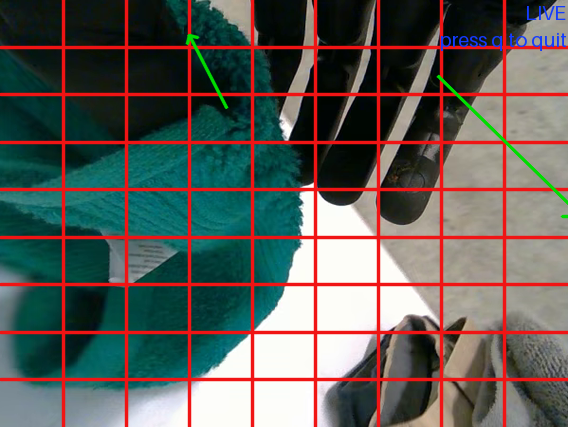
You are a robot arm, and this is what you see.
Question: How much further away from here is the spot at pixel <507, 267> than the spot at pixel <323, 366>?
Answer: ~10.4 inches

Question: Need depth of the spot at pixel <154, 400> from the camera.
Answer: ~7.6 inches

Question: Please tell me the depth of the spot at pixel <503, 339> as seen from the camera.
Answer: ~12.3 inches

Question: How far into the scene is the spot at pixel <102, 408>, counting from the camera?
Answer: ~6.8 inches

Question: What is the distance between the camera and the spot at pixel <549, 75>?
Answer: ~20.0 inches

